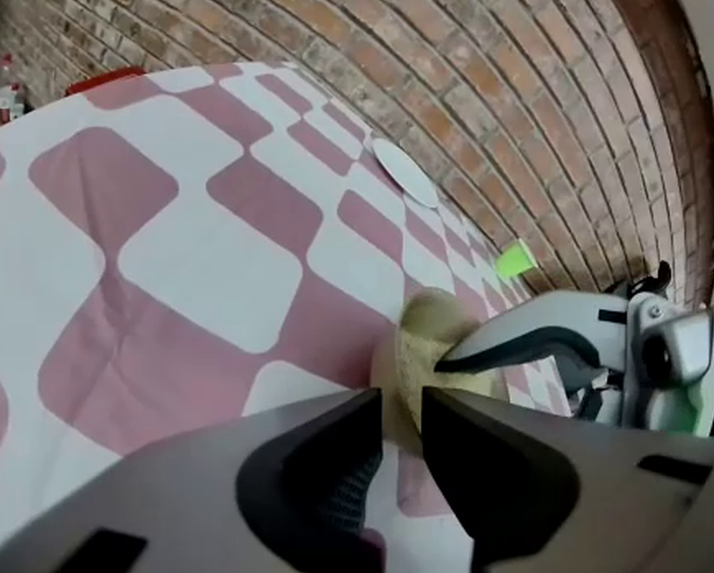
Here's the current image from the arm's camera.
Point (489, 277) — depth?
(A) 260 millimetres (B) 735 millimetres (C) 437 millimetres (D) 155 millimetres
(C) 437 millimetres
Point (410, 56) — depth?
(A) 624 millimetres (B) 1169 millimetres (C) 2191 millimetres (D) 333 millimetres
(D) 333 millimetres
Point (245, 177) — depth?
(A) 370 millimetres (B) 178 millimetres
(B) 178 millimetres
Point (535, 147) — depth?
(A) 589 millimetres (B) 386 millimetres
(B) 386 millimetres
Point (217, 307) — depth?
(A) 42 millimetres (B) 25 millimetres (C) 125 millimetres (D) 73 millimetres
(C) 125 millimetres
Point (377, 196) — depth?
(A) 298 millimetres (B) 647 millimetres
(A) 298 millimetres
